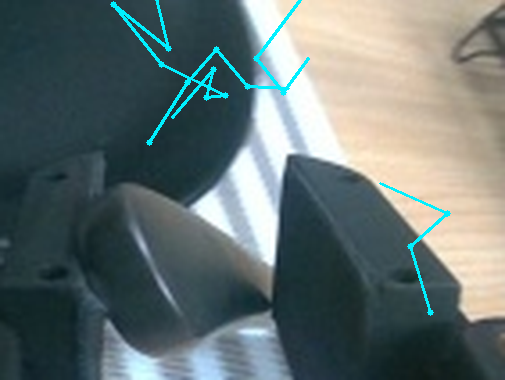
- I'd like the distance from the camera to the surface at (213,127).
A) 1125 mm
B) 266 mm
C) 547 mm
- B)
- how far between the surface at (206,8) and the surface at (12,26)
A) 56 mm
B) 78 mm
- B)
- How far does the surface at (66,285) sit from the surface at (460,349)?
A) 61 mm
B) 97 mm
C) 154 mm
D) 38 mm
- D)
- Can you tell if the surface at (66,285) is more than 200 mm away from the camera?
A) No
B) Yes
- A)
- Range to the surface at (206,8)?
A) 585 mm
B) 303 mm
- B)
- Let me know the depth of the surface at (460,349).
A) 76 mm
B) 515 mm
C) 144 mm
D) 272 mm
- A)
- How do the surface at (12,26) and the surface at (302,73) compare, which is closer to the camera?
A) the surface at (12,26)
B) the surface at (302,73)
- A)
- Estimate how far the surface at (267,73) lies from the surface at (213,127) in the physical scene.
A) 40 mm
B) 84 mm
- B)
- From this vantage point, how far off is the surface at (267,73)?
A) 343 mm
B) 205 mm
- A)
